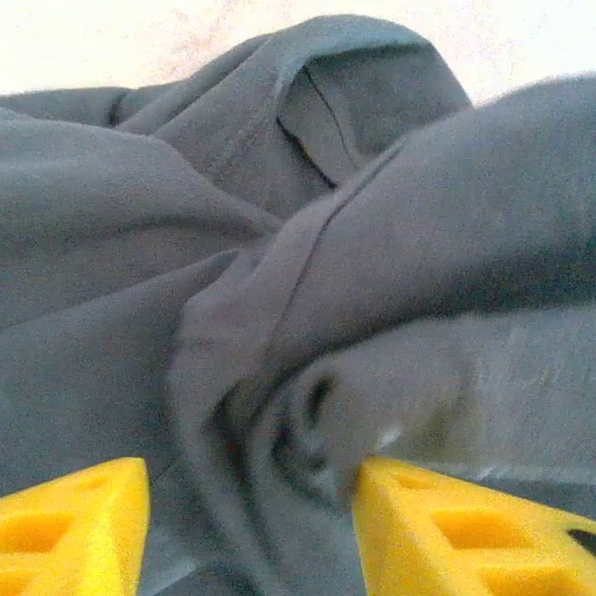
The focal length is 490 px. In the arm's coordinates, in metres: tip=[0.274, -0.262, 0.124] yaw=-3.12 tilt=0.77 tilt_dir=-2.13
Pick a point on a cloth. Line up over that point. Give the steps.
Cloth: at (273, 267)
Where the gripper would land: (159, 450)
Offset right in the picture ~ 0.006 m
Offset up in the picture ~ 0.043 m
Picture right, in the arm's axes = (cos(yaw), sin(yaw)) = (cos(-3.12), sin(-3.12)) = (-1.000, -0.022)
Picture up, in the arm's axes = (-sin(yaw), cos(yaw)) = (0.022, -1.000)
Move = offset right * picture right + offset up * picture up = 0.006 * (-1.000, -0.022) + 0.043 * (0.022, -1.000) = (-0.005, -0.043) m
Target = tip + move = (0.274, -0.262) + (-0.005, -0.043) = (0.269, -0.305) m
Distance to move = sqrt((-0.005)**2 + (-0.043)**2) = 0.043 m
Lined up already (within 0.02 m)? 0.043 >= 0.02, so no
